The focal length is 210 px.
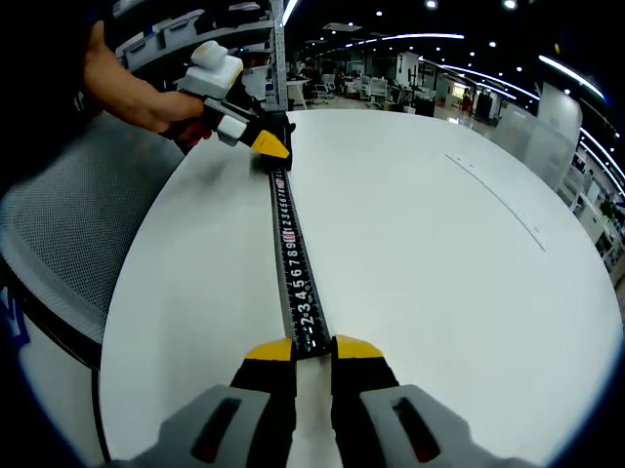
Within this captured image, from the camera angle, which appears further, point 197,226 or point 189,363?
point 197,226

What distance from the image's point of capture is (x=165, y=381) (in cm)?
9.8

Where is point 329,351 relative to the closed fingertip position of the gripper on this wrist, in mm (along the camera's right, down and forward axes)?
(4, 5, -13)

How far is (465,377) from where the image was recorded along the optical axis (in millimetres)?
99

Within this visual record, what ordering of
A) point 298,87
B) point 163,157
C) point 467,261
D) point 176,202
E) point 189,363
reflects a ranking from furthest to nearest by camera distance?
point 298,87 > point 163,157 > point 176,202 > point 467,261 > point 189,363

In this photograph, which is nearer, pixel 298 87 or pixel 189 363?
pixel 189 363

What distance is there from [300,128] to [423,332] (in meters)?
0.50

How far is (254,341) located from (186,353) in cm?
5.9

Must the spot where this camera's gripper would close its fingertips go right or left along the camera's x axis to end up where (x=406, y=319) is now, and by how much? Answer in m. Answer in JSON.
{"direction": "right", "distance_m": 0.066}

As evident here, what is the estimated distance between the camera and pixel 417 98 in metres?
3.29

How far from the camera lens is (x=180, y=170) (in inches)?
13.21

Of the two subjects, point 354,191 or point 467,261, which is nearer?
point 467,261

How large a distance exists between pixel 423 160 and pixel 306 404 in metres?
0.41

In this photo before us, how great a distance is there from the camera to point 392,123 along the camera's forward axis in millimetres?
532

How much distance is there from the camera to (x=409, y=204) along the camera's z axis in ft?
0.78

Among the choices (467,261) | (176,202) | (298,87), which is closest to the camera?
(467,261)

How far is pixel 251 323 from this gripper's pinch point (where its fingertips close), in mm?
54

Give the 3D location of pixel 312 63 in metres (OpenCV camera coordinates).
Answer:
(-0.110, -4.810, 4.047)

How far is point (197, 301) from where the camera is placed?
151mm

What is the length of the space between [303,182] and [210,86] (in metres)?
0.18

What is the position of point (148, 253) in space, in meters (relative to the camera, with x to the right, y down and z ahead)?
(-0.199, 0.014, 0.187)

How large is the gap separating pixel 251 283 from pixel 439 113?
233.03 inches

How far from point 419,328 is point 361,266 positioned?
7.3 cm

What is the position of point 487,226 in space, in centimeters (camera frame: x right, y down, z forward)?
(23.7, -2.0, 21.2)

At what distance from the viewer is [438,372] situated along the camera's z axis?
4.22 inches

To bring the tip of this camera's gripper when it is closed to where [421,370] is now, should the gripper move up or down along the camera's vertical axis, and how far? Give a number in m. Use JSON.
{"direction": "down", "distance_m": 0.030}

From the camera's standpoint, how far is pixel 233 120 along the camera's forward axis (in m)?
0.20
